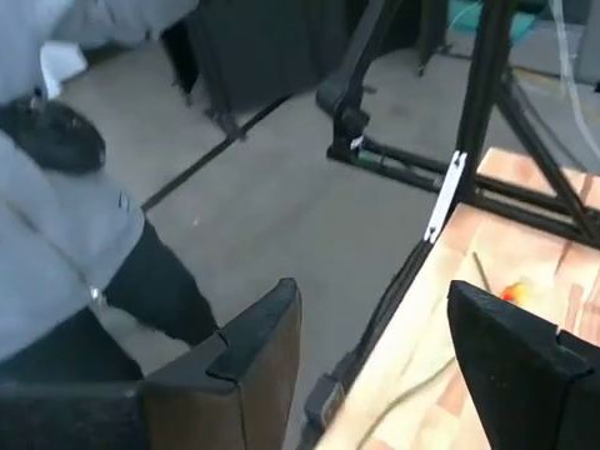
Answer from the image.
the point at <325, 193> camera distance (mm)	2037
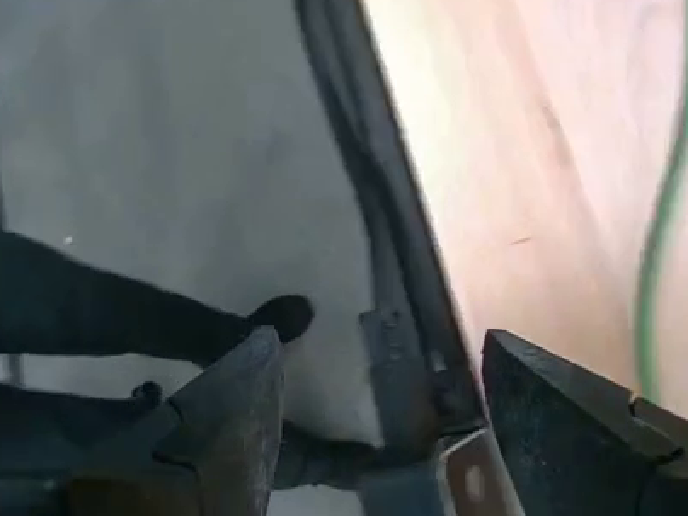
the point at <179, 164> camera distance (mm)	1403
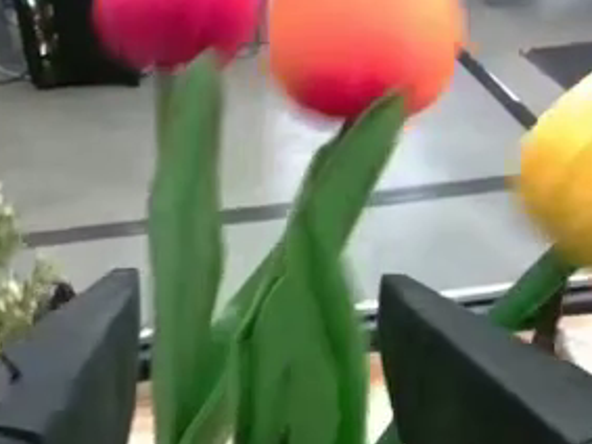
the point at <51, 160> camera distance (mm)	2225
